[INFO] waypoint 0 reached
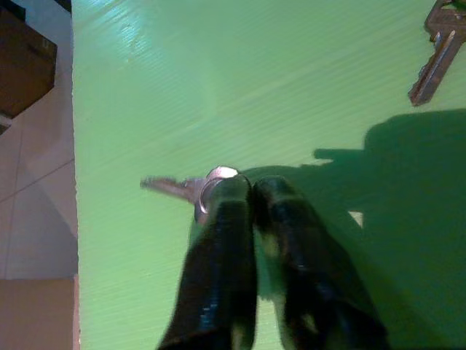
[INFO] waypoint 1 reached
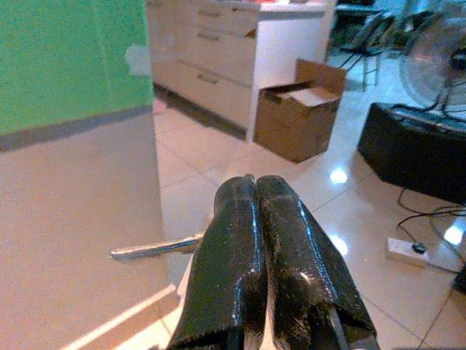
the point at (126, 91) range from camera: 47.9 centimeters
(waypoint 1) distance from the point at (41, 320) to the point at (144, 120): 45.2 centimeters
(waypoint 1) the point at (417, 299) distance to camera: 88.9 centimeters
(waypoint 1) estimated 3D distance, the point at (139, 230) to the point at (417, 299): 84.6 centimeters
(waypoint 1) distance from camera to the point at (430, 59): 119.0 centimeters
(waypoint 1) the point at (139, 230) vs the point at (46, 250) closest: the point at (46, 250)
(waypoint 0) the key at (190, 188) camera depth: 14.0 centimeters
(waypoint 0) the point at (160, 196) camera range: 15.1 centimeters
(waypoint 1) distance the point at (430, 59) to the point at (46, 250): 144.7 centimeters
